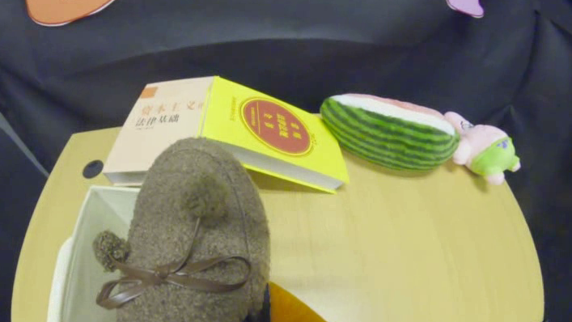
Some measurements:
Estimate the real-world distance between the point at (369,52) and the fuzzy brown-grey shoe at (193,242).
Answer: 66.2 cm.
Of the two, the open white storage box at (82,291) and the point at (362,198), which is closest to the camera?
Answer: The open white storage box at (82,291).
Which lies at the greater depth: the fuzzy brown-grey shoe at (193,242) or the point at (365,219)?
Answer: The point at (365,219).
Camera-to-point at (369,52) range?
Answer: 59.1 cm.
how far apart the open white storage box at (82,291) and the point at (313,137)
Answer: 44.5 cm.
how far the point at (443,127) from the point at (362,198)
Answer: 23.0 cm.
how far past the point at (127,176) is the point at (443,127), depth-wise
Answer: 7.9 cm.
